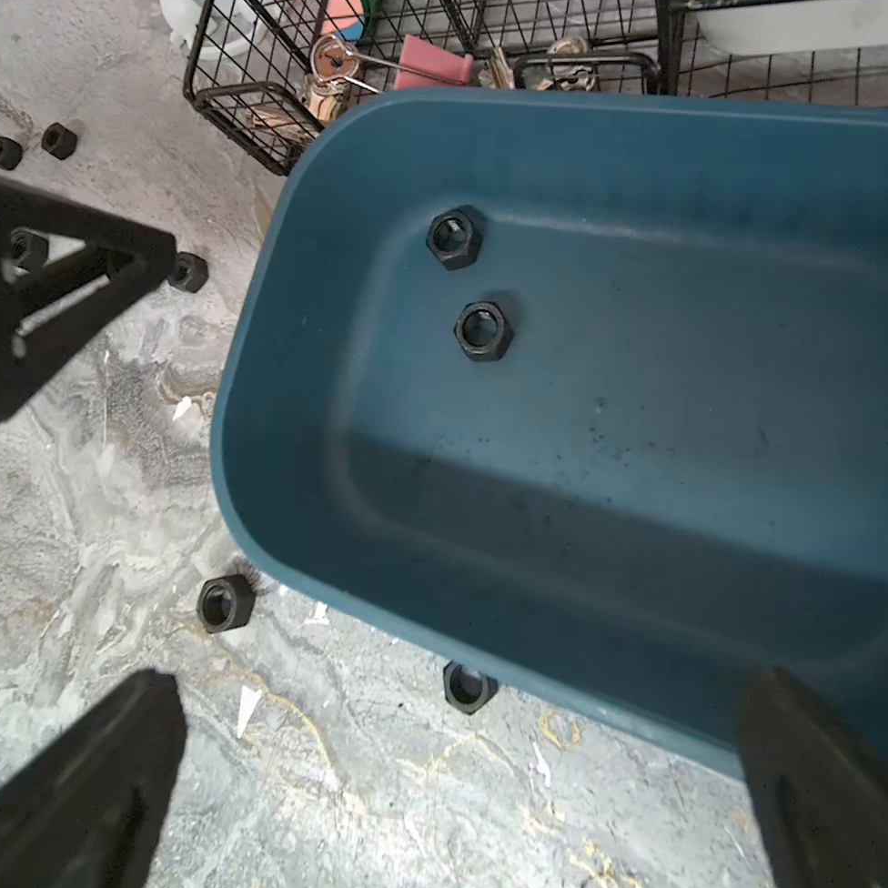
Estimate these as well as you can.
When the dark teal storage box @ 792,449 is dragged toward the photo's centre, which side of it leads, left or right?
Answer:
left
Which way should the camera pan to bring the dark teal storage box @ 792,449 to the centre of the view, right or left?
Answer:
right
